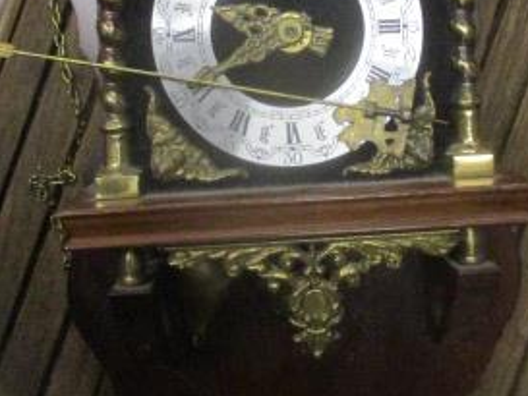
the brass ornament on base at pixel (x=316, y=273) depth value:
34.2 inches
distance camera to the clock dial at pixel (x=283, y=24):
33.6 inches
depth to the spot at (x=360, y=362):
37.7 inches
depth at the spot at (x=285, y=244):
33.3 inches
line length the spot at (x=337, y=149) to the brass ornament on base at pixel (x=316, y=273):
2.8 inches
